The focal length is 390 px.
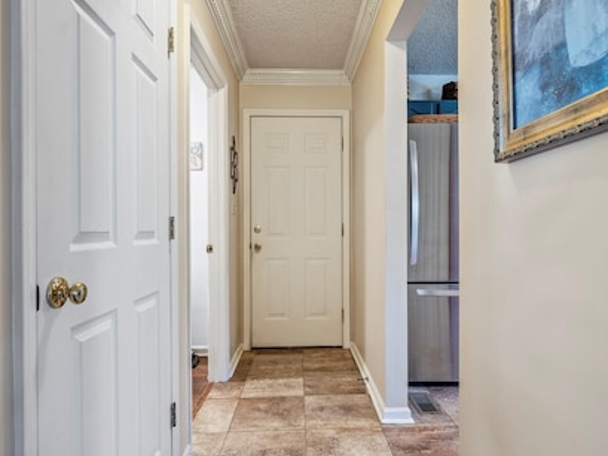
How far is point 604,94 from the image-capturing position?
0.59 metres

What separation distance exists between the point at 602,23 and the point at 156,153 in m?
1.32

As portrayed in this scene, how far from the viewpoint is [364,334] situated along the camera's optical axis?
2.84m

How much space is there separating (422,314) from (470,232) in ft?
5.41

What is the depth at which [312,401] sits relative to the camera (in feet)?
8.04

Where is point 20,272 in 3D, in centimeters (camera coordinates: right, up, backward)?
(-54, -9, -76)

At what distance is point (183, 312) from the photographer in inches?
70.0

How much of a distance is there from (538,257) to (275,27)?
8.21ft

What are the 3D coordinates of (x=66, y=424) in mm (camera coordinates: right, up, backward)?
(-539, -447, -905)

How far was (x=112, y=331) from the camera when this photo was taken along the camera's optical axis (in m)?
1.13

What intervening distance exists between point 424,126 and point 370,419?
1.86m

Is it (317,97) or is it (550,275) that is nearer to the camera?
(550,275)

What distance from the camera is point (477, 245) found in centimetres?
107

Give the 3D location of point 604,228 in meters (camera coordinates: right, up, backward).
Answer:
(0.48, 0.00, -0.62)

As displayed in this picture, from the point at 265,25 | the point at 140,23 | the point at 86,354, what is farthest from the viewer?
the point at 265,25

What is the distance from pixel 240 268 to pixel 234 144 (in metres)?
1.05

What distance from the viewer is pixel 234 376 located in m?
2.91

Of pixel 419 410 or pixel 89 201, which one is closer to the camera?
pixel 89 201

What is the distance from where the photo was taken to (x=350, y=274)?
11.6 ft

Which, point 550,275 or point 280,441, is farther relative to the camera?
point 280,441

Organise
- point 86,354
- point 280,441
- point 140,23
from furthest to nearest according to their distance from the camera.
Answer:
point 280,441, point 140,23, point 86,354

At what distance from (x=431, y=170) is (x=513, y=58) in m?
1.80

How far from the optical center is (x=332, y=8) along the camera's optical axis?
98.2 inches
